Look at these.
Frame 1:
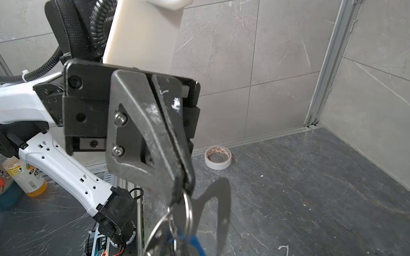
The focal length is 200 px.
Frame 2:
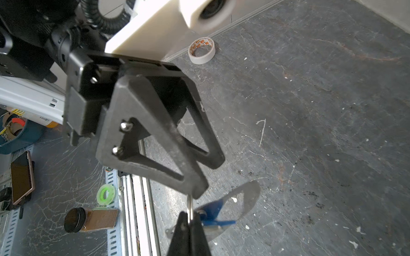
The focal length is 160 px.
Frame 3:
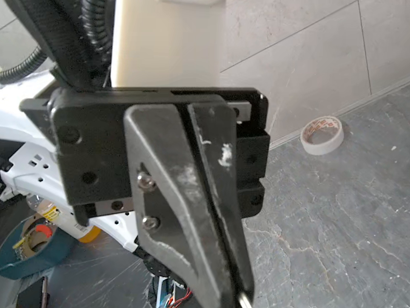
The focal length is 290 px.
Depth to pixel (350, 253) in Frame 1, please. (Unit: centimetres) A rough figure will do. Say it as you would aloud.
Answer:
Forty-seven centimetres
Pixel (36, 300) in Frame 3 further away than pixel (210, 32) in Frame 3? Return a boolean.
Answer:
True
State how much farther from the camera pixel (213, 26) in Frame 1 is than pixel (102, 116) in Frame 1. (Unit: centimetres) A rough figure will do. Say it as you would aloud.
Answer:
Forty-eight centimetres
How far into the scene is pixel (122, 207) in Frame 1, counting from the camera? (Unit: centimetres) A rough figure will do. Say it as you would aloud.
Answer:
Forty-one centimetres
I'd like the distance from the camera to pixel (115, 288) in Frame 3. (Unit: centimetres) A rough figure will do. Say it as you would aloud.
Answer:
Sixty-three centimetres
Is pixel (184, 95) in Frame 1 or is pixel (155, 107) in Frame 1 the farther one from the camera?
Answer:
Pixel (184, 95) in Frame 1
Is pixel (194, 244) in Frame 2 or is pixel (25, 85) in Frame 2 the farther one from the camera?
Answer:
Pixel (25, 85) in Frame 2
